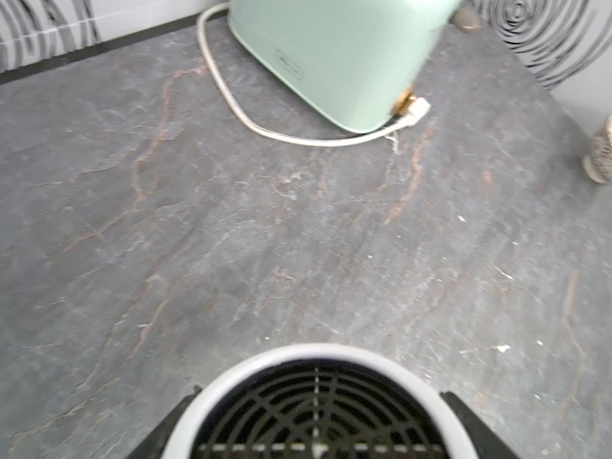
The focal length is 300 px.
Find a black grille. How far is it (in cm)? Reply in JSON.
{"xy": [318, 430], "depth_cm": 7.3}
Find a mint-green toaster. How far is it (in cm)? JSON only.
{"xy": [341, 30], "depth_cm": 27.3}
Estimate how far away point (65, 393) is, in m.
0.230
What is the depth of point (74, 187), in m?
0.276
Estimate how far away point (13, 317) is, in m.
0.235
